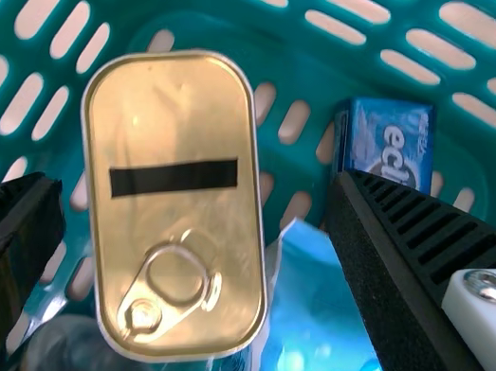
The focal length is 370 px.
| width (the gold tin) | 0.056 m. |
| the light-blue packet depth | 0.124 m. |
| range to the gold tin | 0.122 m. |
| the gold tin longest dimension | 0.102 m. |
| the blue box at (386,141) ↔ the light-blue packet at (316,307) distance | 0.073 m. |
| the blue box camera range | 0.153 m. |
